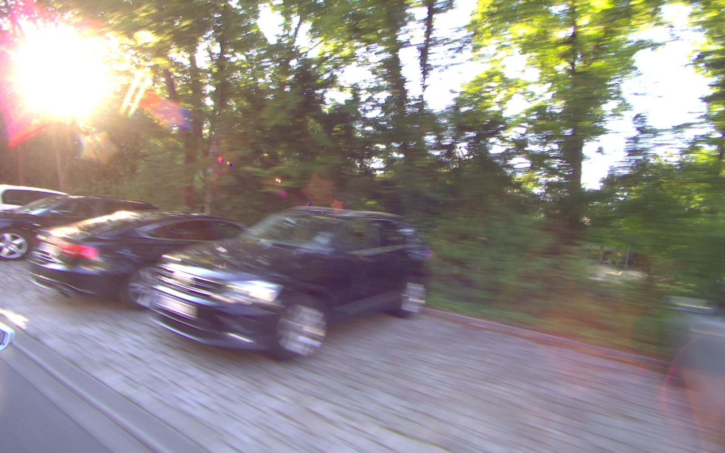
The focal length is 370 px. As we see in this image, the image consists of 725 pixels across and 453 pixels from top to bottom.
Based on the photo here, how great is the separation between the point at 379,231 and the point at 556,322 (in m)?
3.24

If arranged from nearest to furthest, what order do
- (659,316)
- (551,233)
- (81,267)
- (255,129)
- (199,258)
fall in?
(199,258) < (81,267) < (659,316) < (551,233) < (255,129)

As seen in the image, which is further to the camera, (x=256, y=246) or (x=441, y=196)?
(x=441, y=196)

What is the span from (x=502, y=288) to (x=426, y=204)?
9.54ft

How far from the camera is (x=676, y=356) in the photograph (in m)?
4.47

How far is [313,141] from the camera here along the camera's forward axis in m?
10.6

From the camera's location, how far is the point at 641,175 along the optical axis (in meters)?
7.24

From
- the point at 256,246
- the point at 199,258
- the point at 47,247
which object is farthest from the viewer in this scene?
the point at 47,247

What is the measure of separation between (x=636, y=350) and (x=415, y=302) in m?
3.15

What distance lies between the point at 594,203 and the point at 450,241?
2962 mm

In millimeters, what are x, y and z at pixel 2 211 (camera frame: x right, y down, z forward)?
(-7492, -507, 7708)

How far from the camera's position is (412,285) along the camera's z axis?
19.9 ft

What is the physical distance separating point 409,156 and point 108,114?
644 inches

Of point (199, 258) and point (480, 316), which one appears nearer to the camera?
point (199, 258)

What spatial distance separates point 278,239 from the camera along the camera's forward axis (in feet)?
14.9

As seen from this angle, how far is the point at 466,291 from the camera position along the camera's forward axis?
7274 millimetres

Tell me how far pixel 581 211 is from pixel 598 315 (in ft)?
13.5

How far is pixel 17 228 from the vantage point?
767cm

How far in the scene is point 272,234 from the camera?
477 cm

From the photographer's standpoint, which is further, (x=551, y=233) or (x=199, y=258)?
(x=551, y=233)

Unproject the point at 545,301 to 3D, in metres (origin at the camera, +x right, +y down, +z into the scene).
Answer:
(3.63, 1.26, 7.47)

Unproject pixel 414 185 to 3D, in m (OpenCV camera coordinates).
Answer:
(1.08, -1.06, 7.98)

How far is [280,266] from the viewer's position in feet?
11.6
